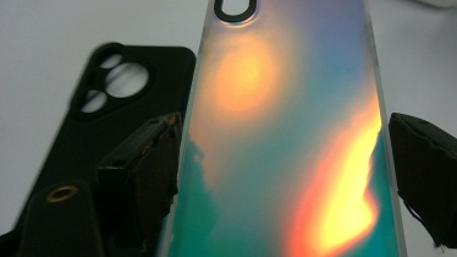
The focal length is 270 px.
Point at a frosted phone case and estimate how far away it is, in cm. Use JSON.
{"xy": [285, 202], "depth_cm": 7.8}
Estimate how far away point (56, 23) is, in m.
0.22
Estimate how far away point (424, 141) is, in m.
0.07
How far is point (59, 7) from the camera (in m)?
0.23
